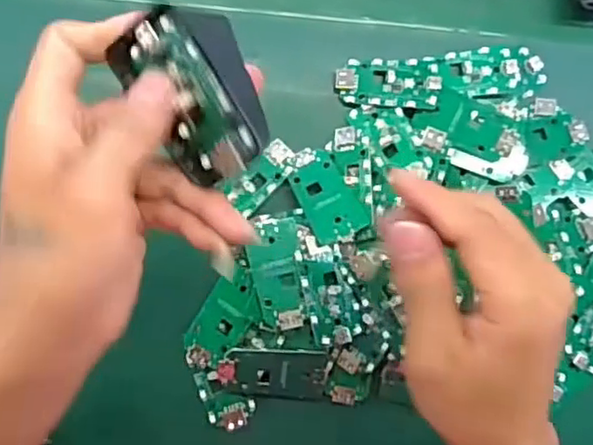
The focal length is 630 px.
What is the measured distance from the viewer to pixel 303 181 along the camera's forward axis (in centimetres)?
38.3

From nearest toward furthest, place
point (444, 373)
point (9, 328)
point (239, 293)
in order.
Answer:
point (9, 328)
point (444, 373)
point (239, 293)

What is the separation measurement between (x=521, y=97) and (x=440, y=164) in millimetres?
77

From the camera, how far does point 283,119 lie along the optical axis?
395 mm

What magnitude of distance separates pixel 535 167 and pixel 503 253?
0.173m

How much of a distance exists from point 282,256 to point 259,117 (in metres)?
0.137

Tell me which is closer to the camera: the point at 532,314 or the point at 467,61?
the point at 532,314

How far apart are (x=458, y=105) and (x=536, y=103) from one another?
2.23 inches

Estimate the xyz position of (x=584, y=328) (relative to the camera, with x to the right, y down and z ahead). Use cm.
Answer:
(18.1, 6.7, 39.5)

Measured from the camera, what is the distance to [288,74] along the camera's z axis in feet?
1.314

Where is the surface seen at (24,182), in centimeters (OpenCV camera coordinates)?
(-9.9, -1.4, 22.8)

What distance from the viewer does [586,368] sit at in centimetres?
39.7

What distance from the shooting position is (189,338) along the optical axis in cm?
37.6

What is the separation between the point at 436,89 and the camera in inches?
15.35

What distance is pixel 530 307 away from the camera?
9.51 inches

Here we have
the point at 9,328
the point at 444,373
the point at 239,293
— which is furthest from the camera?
the point at 239,293

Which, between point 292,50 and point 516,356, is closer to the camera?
point 516,356

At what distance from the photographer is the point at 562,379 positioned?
393 mm

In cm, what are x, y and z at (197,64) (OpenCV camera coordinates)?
(-3.7, -6.0, 23.7)

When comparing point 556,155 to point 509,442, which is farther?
point 556,155

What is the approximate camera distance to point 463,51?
404mm

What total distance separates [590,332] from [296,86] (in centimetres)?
24.2

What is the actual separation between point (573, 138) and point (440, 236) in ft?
0.611
